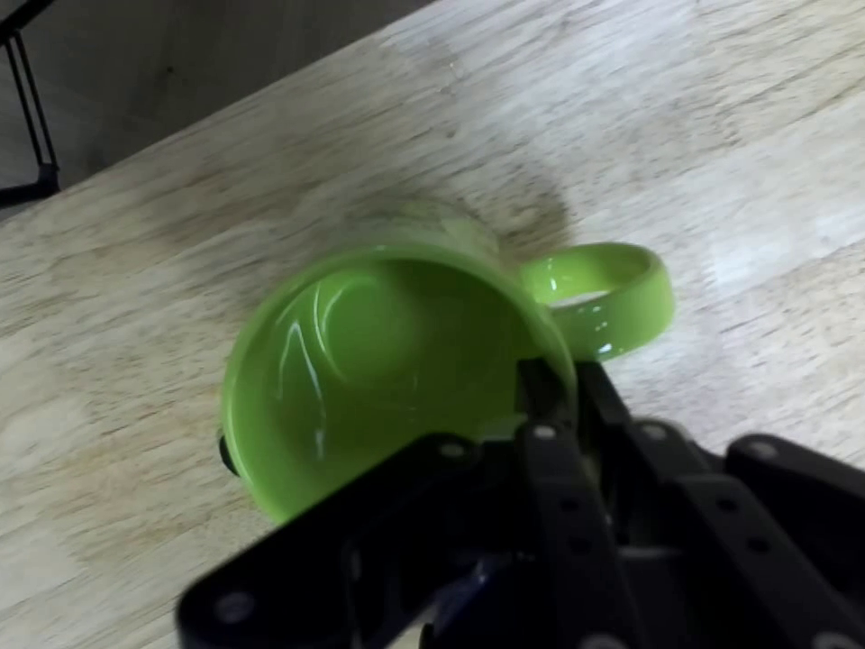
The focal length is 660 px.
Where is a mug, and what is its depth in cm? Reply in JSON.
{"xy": [378, 351], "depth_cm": 24.4}
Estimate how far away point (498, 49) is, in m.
0.223
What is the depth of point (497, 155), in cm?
23.4
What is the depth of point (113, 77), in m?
0.870
